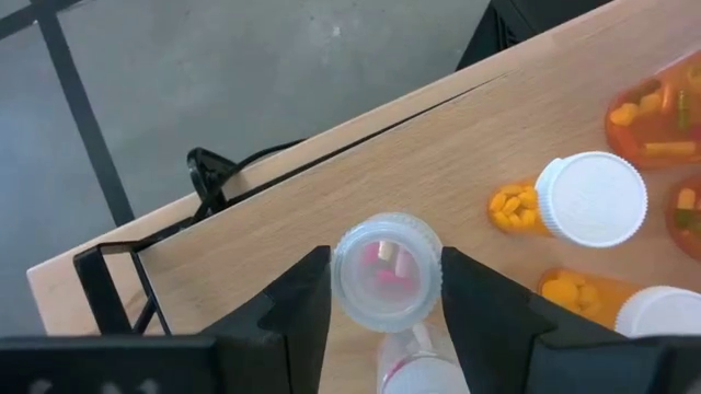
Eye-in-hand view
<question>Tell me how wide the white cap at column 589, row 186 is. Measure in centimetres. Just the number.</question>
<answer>2.8</answer>
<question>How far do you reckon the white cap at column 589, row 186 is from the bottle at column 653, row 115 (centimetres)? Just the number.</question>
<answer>8.4</answer>
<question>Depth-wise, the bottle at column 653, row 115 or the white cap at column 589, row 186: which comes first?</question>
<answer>white cap</answer>
